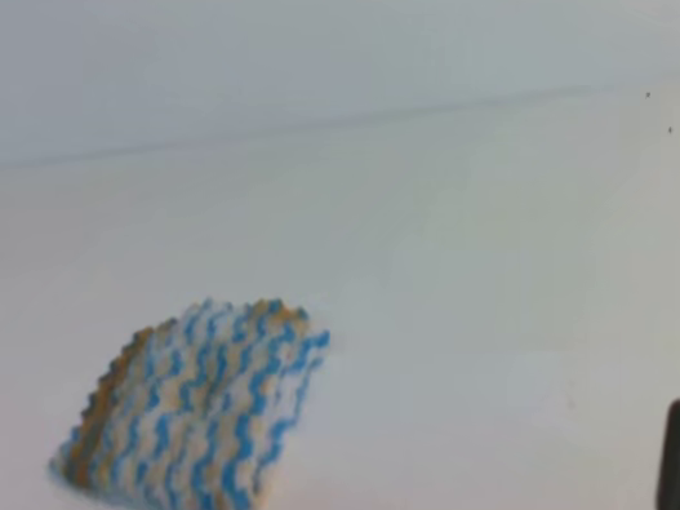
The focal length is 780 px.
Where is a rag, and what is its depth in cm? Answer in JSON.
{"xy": [195, 406], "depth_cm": 32.9}
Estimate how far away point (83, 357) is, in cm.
38.2
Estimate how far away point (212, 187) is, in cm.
51.1
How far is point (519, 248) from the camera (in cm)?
43.6
